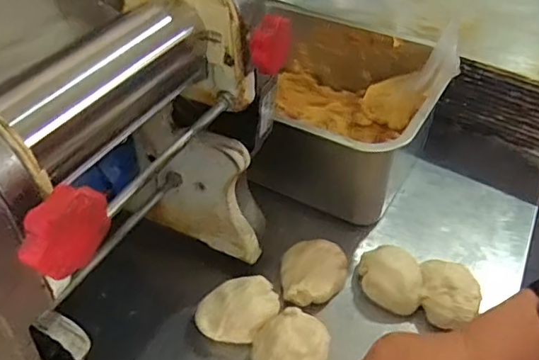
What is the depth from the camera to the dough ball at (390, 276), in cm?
58.1
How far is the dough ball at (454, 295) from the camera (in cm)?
57.0
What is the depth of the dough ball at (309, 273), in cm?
59.2
